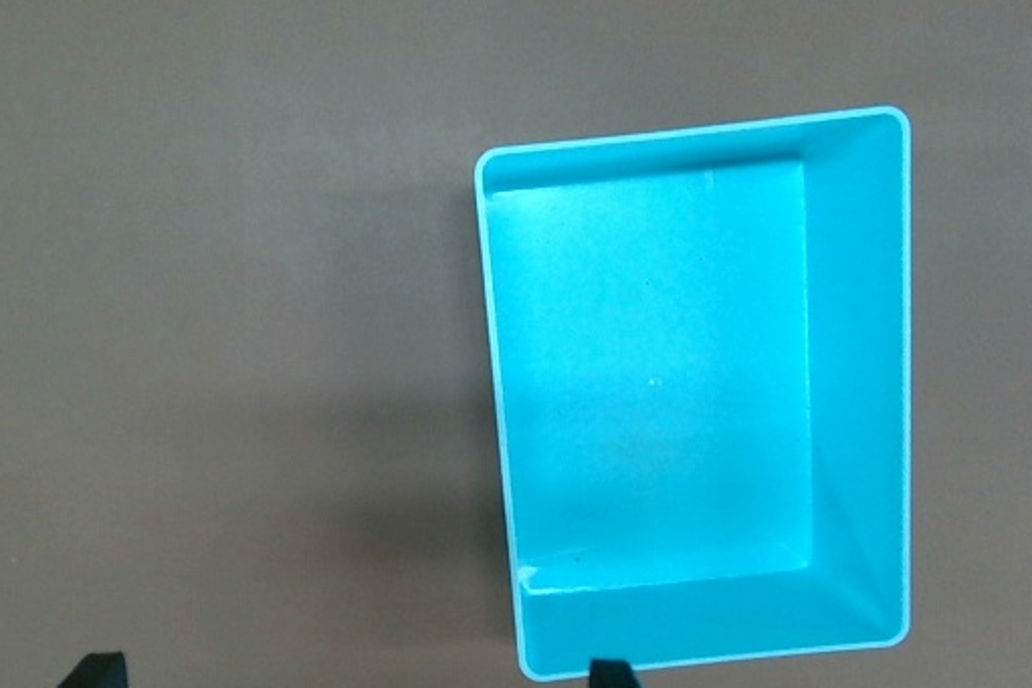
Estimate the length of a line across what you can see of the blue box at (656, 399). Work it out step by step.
Real size: about 25.3 cm
Edge pixels: (497, 414), (909, 376)
Apparent size = sqrt((909 - 497)^2 + (414 - 376)^2) = 414 px
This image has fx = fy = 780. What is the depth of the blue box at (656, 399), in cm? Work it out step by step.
Depth = focal length * real size / apparent size = 780 * 25.3 / 414 = 47.7 cm
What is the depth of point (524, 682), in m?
0.589
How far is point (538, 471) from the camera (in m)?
0.560
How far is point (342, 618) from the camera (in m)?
0.582
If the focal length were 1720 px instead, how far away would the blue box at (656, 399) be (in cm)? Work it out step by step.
Depth = focal length * real size / apparent size = 1720 * 25.3 / 414 = 105.1 cm
